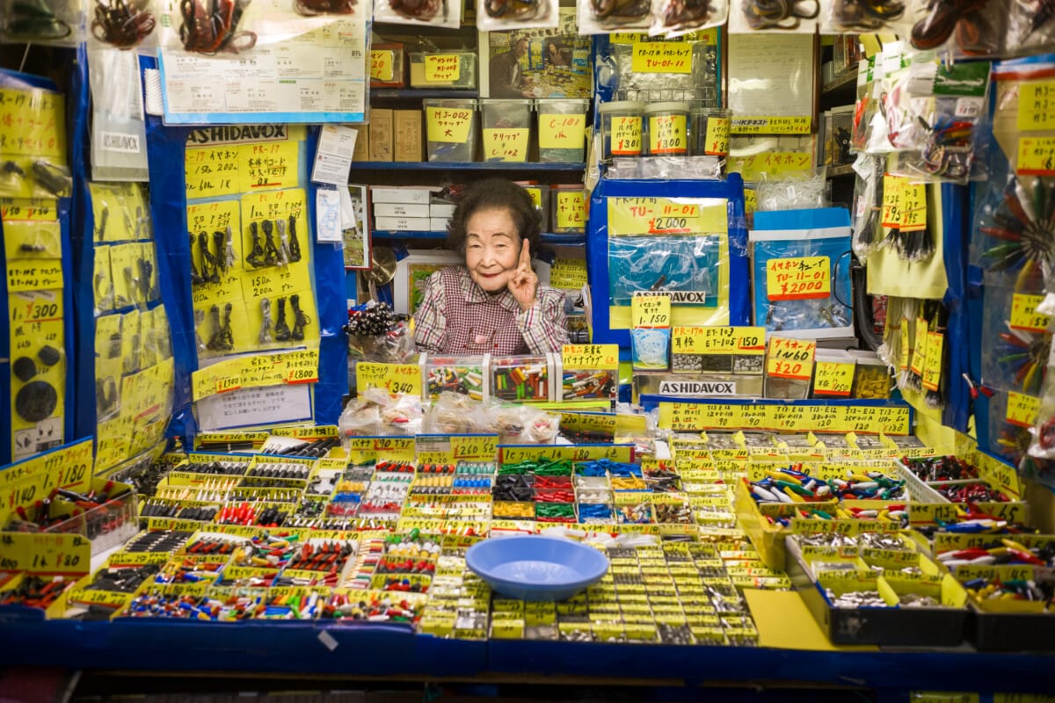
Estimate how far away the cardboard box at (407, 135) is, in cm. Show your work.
Endpoints: (409, 109), (409, 162)
Physical size ≈ 28.6 cm
Apparent size = 162 − 109 = 53 px
Focal length ≈ 860 px
Depth = focal length × physical size / apparent size = 860 × 28.6 / 53 = 464.1 cm
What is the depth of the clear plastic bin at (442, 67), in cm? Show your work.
Endpoints: (409, 70), (476, 70)
Physical size ≈ 36.1 cm
Apparent size = 476 − 409 = 67 px
Depth = focal length × physical size / apparent size = 860 × 36.1 / 67 = 463.4 cm
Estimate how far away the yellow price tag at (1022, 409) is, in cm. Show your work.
Endpoints: (1006, 405), (1038, 413)
Physical size ≈ 9.9 cm
Apparent size = √((1038 − 1006)² + (413 − 405)²) = 33 px
Depth = focal length × physical size / apparent size = 860 × 9.9 / 33 = 258.0 cm
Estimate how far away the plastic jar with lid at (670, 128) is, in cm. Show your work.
Endpoints: (667, 101), (667, 155)
Physical size ≈ 26.9 cm
Apparent size = 155 − 101 = 54 px
Depth = focal length × physical size / apparent size = 860 × 26.9 / 54 = 428.4 cm
